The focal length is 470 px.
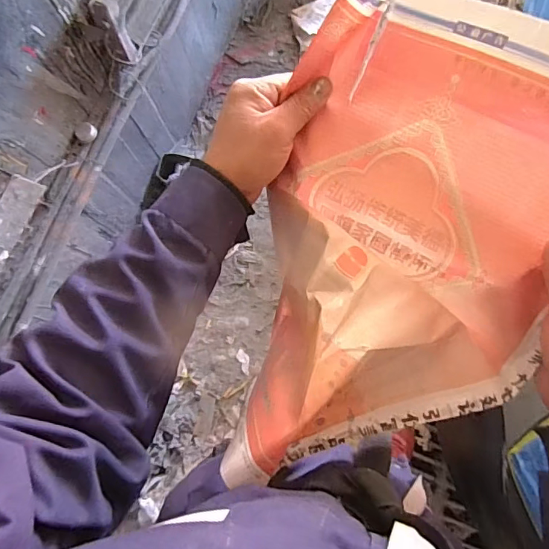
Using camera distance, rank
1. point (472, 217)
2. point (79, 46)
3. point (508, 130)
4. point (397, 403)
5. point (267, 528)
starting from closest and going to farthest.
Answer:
point (267, 528) < point (508, 130) < point (472, 217) < point (397, 403) < point (79, 46)

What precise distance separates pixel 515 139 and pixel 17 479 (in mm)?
401

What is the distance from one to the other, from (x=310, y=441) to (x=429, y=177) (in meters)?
0.256

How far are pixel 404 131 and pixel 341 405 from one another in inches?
9.68

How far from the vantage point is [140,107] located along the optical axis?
1239 mm

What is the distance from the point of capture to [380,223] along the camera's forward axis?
1.315ft

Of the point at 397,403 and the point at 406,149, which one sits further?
the point at 397,403

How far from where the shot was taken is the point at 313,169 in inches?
15.86

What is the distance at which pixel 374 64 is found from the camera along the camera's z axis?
1.261 feet

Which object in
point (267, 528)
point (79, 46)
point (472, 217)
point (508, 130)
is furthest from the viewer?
point (79, 46)

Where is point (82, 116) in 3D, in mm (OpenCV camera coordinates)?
(-419, -352, 994)

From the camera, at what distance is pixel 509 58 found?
0.339 metres

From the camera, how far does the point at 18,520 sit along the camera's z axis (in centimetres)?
25.9

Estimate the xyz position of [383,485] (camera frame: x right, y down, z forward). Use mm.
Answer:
(83, 154, 374)

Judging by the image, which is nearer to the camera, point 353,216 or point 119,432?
point 119,432

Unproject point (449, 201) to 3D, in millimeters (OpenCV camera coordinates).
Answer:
(150, -65, 389)

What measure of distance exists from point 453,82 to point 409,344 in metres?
0.217

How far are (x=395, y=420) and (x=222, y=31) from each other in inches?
59.12

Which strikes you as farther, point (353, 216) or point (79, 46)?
point (79, 46)

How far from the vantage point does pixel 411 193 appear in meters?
0.390

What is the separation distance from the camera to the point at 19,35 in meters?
0.738

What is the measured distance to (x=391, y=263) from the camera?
411 millimetres

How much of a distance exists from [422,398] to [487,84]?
10.70 inches
